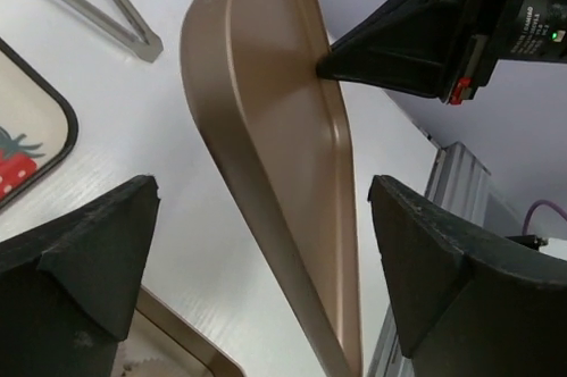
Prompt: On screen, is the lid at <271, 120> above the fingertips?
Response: yes

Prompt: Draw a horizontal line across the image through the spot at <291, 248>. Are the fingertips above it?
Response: yes

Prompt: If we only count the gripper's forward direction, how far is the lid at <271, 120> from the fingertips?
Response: ~1.7 inches

